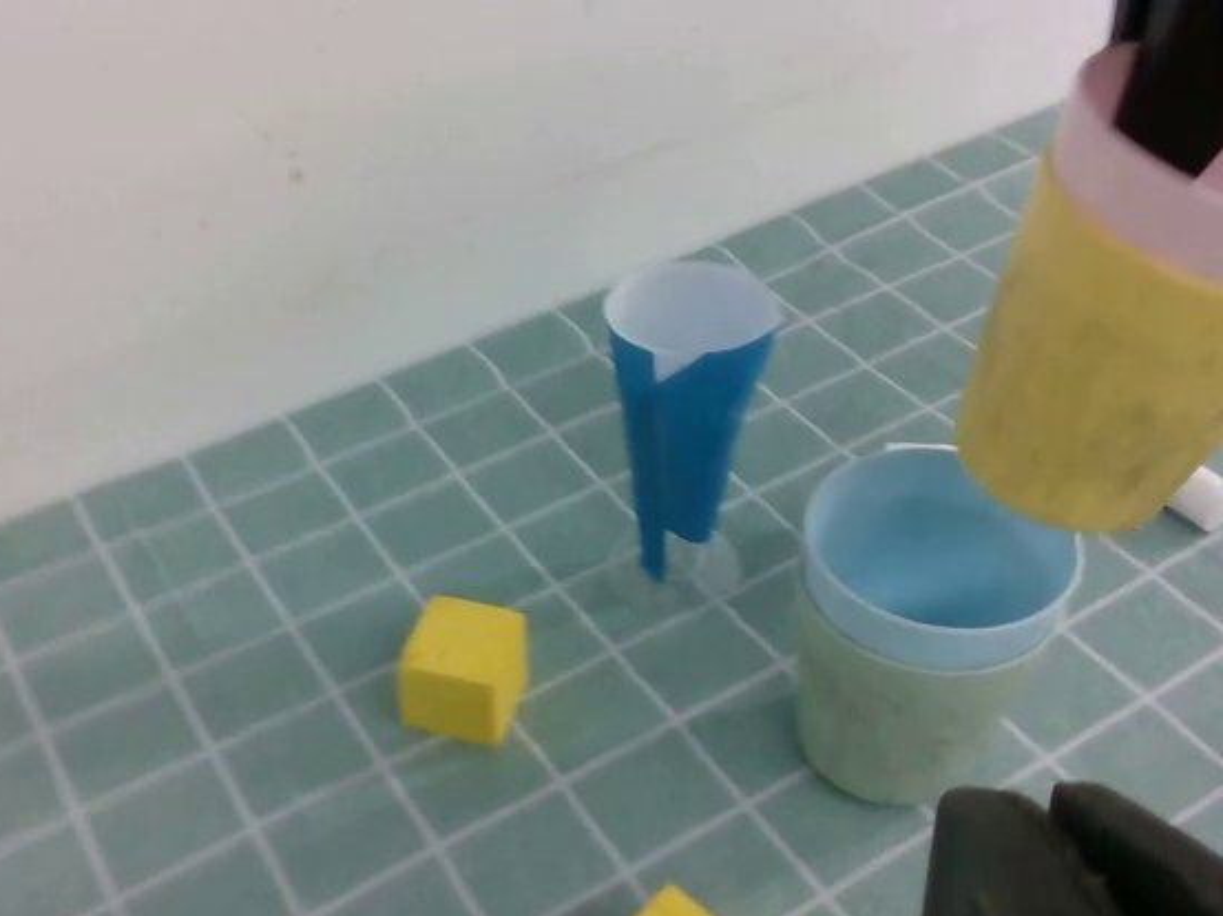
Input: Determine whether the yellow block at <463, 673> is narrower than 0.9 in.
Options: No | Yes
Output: No
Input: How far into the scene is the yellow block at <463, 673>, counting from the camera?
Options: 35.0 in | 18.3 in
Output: 18.3 in
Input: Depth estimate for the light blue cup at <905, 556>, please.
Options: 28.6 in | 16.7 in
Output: 16.7 in
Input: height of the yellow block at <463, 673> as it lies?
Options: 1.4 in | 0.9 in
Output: 1.4 in
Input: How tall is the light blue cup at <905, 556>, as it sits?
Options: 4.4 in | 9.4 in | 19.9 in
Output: 4.4 in
